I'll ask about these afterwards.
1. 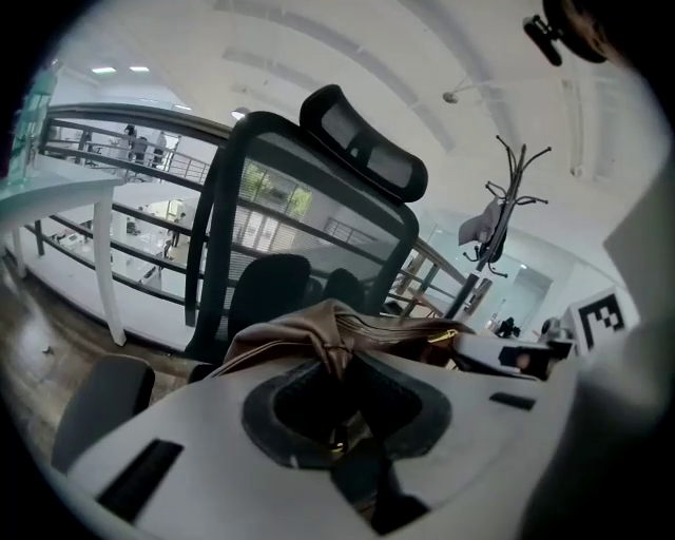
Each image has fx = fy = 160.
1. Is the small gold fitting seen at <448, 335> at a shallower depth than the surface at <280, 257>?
yes
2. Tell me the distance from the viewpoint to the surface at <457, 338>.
about 5.9 inches
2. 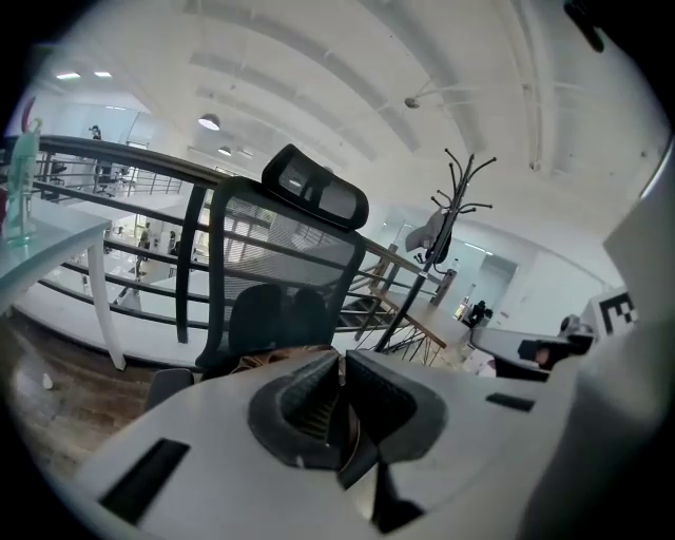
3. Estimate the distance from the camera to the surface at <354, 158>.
about 164.1 inches
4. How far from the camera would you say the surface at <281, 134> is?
about 142.6 inches
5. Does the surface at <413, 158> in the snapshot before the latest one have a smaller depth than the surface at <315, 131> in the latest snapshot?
yes
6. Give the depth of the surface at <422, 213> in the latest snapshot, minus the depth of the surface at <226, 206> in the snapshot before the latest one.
130.1 inches
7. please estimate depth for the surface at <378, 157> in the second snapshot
about 151.2 inches
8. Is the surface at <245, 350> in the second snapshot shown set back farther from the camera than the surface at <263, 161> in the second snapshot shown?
no
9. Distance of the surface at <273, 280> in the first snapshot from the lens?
about 11.1 inches
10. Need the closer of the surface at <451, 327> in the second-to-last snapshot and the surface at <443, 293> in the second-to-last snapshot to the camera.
the surface at <451, 327> in the second-to-last snapshot
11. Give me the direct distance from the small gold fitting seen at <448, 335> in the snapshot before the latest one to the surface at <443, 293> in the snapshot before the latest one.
about 61.4 inches
